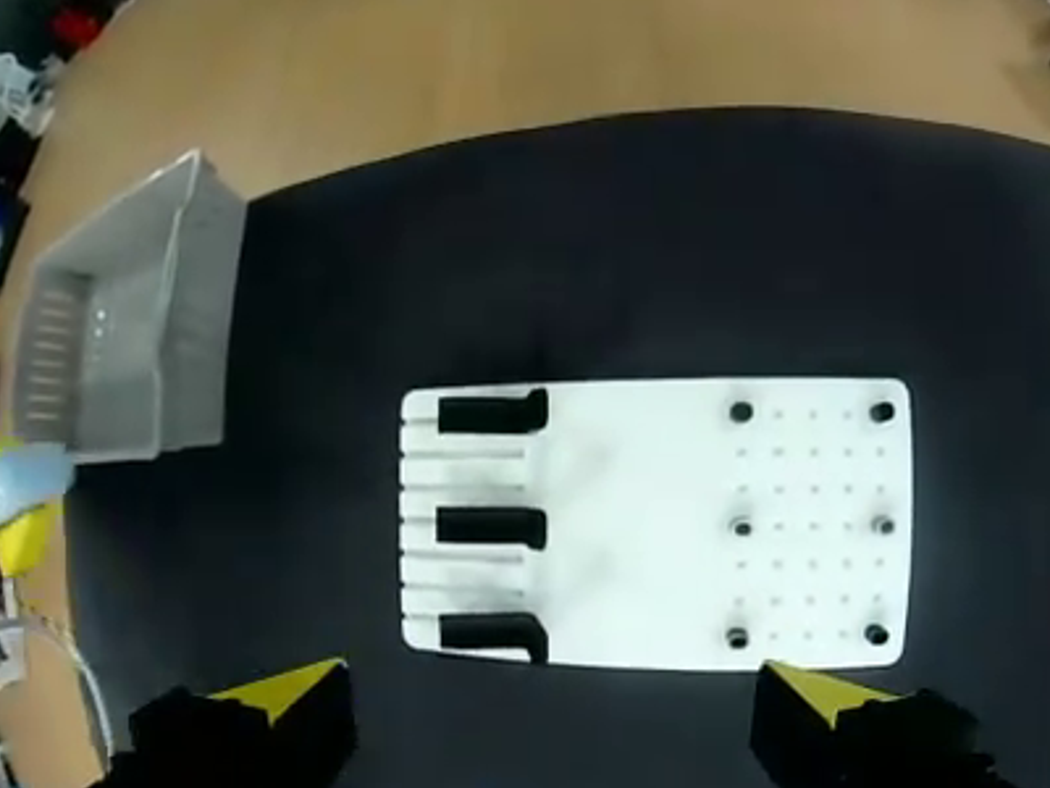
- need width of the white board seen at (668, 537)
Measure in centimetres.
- About 15.9 centimetres
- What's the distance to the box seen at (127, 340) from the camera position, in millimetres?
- About 417 millimetres
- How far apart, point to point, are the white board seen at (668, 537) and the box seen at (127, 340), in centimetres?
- About 54.6 centimetres
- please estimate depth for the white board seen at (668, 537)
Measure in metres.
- About 0.295 metres
